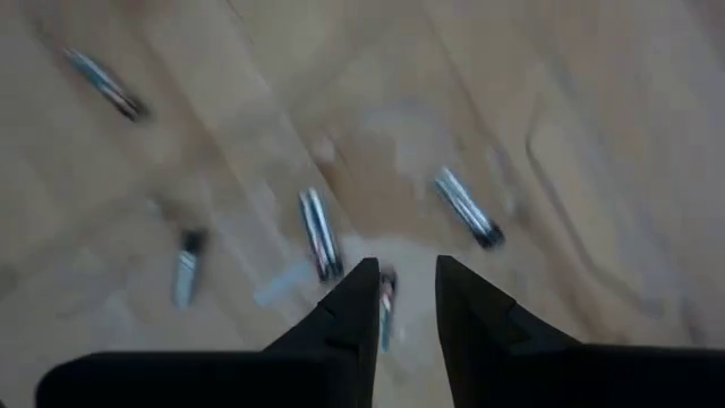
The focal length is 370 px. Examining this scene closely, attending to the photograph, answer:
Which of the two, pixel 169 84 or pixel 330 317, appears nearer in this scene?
pixel 330 317

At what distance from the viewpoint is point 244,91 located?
0.644 ft

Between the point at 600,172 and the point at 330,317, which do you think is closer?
the point at 330,317

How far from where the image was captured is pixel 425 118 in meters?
0.198

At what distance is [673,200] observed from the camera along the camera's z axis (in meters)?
0.204

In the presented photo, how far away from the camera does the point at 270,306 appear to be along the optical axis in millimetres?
212

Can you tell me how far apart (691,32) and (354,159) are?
0.189m

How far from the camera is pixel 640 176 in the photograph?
202 mm

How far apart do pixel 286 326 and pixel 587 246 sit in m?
0.178

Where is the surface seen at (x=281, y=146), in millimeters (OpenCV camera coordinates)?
(-46, -32, 200)

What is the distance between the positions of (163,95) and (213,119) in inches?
1.15

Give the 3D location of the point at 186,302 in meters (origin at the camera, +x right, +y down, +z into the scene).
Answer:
(-0.103, 0.055, 0.211)

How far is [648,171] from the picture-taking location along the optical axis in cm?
20.2

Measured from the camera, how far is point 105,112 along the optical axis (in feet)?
0.650

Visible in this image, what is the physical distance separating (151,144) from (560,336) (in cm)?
21.1

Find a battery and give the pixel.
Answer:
(386,297)

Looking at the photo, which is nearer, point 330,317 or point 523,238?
point 330,317

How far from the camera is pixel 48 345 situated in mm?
217
